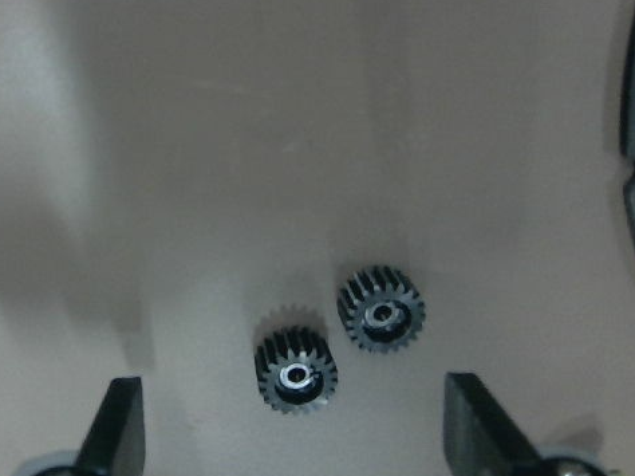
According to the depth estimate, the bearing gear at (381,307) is 168 mm from the camera.
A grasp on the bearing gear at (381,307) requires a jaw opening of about 21 mm.
